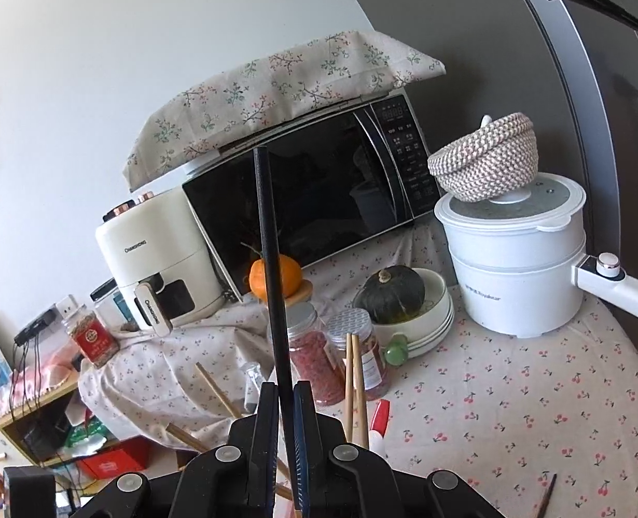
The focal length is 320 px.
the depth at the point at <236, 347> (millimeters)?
About 601 mm
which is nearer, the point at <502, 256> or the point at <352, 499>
The point at <352, 499>
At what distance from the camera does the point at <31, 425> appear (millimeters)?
About 612 mm
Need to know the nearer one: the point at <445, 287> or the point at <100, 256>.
The point at <445, 287>
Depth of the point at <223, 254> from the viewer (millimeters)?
About 558 mm
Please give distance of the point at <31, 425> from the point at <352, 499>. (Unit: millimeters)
About 1184 mm
